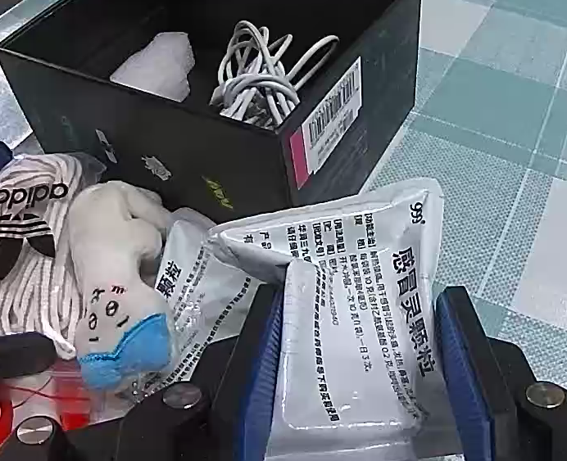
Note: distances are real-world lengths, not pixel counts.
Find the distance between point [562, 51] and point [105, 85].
approx. 26.5 cm
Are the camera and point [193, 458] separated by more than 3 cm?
yes
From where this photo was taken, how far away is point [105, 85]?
approx. 17.1 cm
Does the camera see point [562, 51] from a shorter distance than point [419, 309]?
no
